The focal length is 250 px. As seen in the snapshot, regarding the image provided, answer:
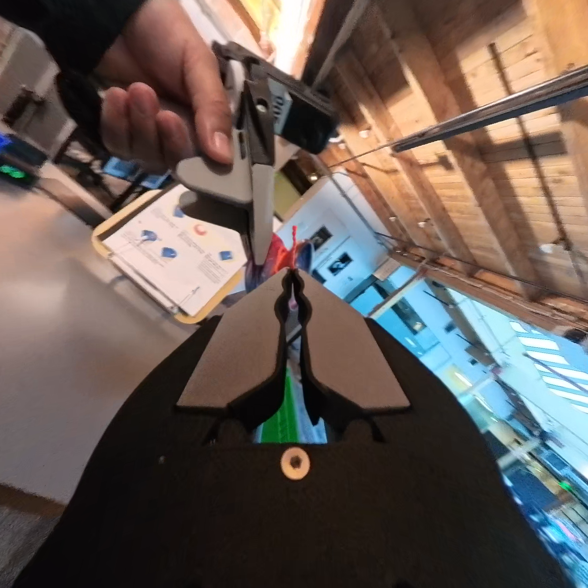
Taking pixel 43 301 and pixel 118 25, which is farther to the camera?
pixel 43 301

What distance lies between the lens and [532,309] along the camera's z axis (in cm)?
384.1

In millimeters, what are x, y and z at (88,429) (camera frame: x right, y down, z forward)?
(-303, 200, 365)

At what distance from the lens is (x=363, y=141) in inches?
196.43

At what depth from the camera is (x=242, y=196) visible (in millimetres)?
160

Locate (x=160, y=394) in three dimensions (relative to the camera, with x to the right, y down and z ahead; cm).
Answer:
(-3.6, 2.7, 6.7)

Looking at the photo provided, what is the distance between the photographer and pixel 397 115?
146.90 inches

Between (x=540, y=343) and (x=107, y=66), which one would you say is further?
(x=540, y=343)

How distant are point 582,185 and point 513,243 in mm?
1657

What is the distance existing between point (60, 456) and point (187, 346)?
40.7 cm

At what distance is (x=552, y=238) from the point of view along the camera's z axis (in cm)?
308.2

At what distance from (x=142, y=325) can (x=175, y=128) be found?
1.824ft

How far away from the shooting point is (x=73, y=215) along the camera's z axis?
68.8 cm

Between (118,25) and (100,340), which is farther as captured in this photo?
(100,340)

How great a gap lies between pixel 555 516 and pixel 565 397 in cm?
249.4

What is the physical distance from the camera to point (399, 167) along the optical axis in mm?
4179

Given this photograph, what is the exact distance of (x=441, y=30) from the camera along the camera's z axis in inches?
92.43
